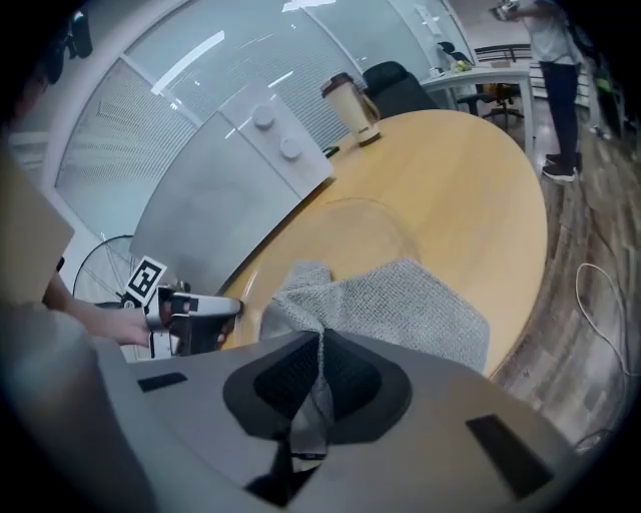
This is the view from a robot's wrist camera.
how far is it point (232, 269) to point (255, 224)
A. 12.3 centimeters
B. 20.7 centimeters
A
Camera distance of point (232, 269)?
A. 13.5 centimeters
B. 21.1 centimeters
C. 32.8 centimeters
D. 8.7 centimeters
C
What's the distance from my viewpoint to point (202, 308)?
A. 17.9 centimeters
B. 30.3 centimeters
A
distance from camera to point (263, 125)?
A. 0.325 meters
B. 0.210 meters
B
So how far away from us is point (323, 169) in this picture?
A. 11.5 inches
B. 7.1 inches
A
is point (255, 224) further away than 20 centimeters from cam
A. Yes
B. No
A
